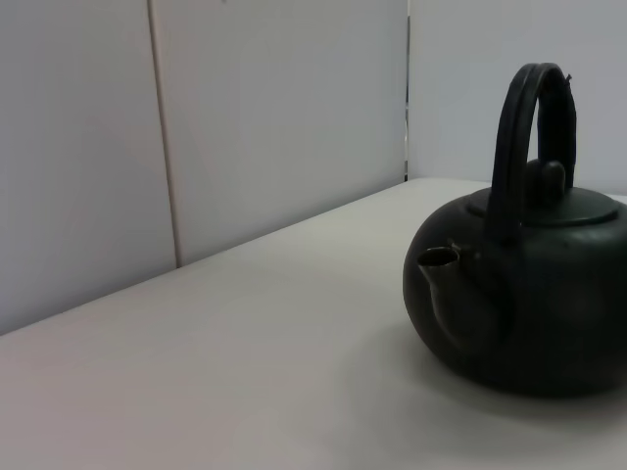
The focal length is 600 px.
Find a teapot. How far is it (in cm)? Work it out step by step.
Location: (514, 271)
Endpoints: (515, 75), (515, 392)
Apparent size = 392 − 75 = 317 px
Actual size ≈ 14.9 cm
Distance from the camera = focal length × actual size ÷ apparent size = 600 × 14.9 ÷ 317 = 28.2 cm
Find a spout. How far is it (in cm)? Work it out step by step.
Location: (466, 315)
Endpoints: (434, 314), (478, 287)
Apparent size = √((478 − 434)² + (314 − 287)²) = 52 px
Actual size ≈ 2.2 cm
Distance from the camera = focal length × actual size ÷ apparent size = 600 × 2.2 ÷ 52 = 25.4 cm
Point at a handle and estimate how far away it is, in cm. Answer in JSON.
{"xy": [536, 82], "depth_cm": 27.5}
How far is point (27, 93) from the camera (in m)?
0.382
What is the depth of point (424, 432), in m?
0.272
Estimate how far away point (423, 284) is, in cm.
30.1
